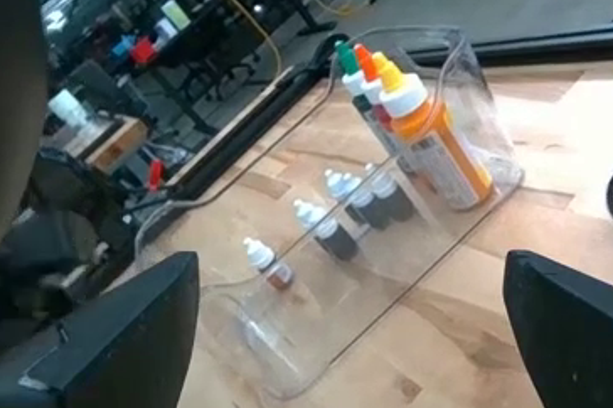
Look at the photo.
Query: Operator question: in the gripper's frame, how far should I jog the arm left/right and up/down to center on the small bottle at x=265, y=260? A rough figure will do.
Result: Move the gripper 2 in to the left and 6 in down.
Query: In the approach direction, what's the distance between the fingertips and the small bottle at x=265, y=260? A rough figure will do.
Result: 11 in or so.
